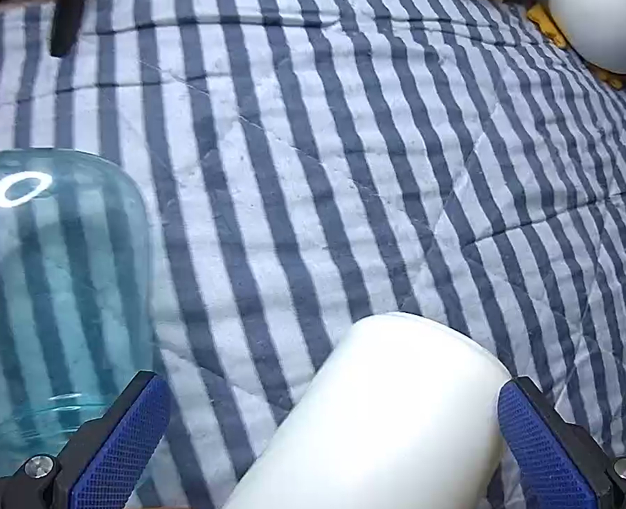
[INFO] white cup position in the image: <359, 482>
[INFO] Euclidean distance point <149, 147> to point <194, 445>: 0.13 meters.
